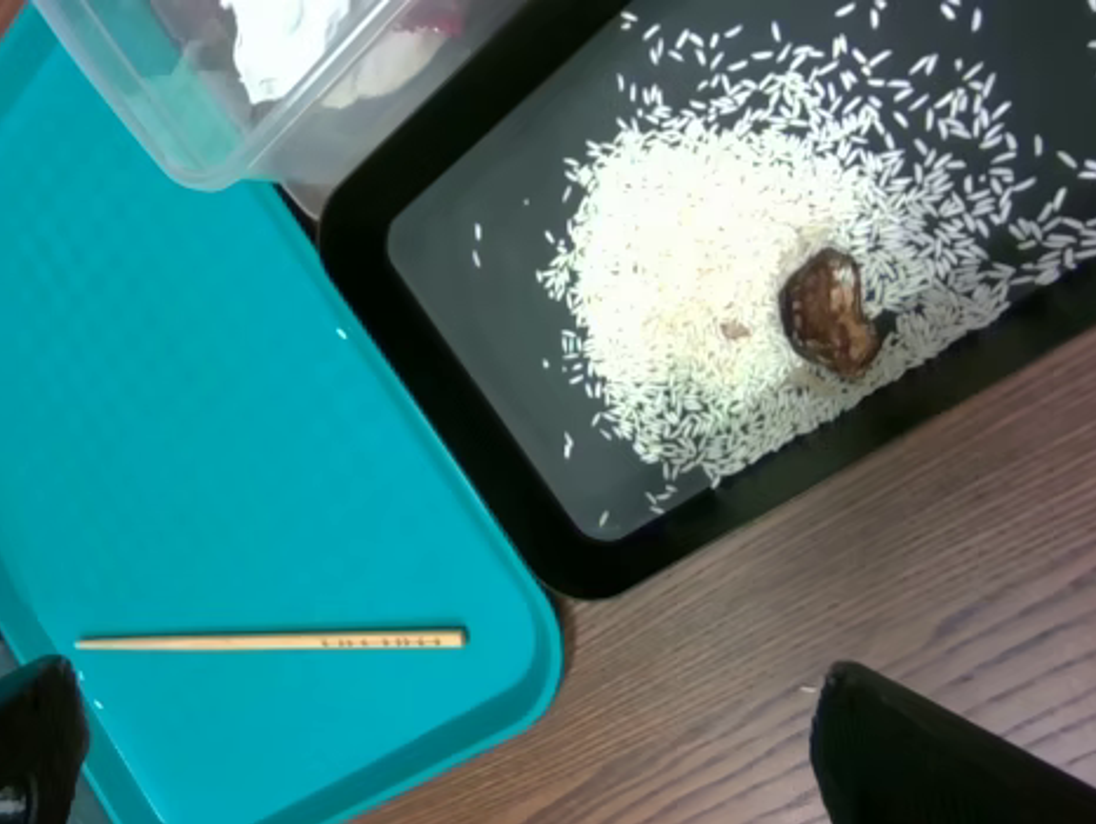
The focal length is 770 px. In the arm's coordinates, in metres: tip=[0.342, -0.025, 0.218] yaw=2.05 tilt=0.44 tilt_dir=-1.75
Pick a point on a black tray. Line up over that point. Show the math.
Black tray: at (448, 330)
Spot straight below the gripper: (645, 422)
Error right in the image: about -0.084 m
Error up in the image: about 0.034 m
Image right, in the arm's axes = (cos(yaw), sin(yaw)) = (cos(2.05), sin(2.05)) = (-0.461, 0.887)
Image up, in the arm's axes = (-sin(yaw), cos(yaw)) = (-0.887, -0.461)
Move = error right * image right + error up * image up = -0.084 * (-0.461, 0.887) + 0.034 * (-0.887, -0.461) = (0.009, -0.090) m
Target = tip + move = (0.342, -0.025) + (0.009, -0.090) = (0.351, -0.115) m
Length of the move = sqrt(0.009^2 + (-0.090)^2) = 0.090 m
Lined up to begin with (within 0.02 m)? 0.090 >= 0.02, so no
